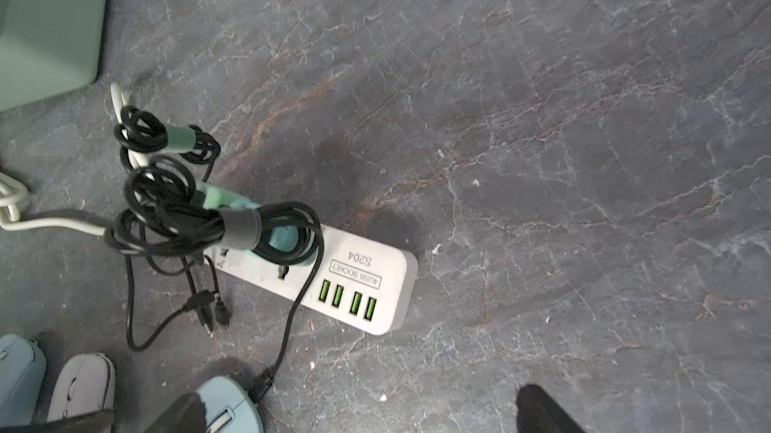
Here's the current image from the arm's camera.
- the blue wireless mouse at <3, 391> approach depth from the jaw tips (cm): 16.4
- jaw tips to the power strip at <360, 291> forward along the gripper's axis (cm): 12.5
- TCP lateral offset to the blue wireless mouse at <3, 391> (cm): 30.7 left
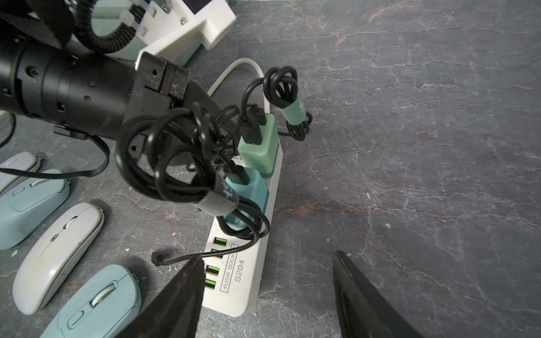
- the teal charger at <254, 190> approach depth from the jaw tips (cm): 5.3
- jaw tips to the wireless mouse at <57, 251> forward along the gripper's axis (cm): 8.1
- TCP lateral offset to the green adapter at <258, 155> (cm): 0.7 left
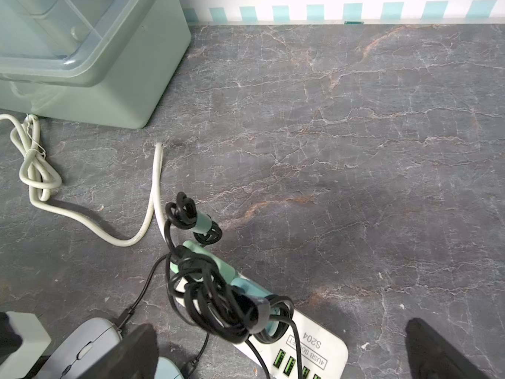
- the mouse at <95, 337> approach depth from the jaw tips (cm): 11.0
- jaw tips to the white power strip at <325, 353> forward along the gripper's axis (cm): 6.7
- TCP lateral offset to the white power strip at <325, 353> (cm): 3.7 right
